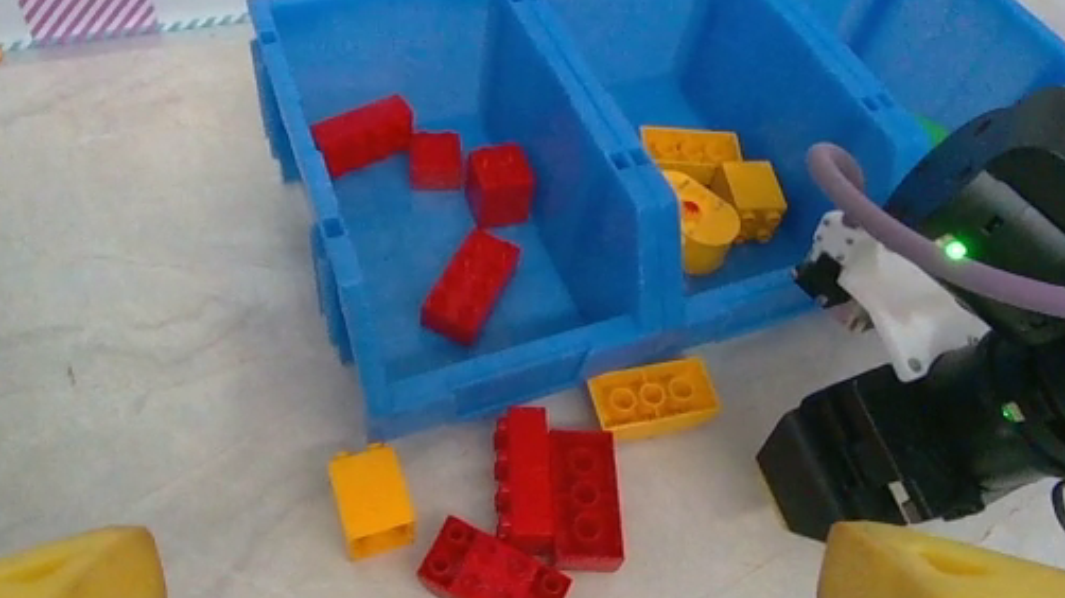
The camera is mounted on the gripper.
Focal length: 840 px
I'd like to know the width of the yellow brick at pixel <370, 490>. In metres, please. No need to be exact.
approx. 0.03 m

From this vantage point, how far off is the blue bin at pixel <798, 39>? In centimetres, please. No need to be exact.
approx. 48 cm

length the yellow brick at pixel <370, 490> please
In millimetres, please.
approx. 46 mm

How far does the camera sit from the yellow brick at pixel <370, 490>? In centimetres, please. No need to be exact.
approx. 38 cm

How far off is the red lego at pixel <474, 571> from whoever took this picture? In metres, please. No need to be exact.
approx. 0.37 m

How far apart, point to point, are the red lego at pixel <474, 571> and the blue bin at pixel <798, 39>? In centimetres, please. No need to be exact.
approx. 34 cm

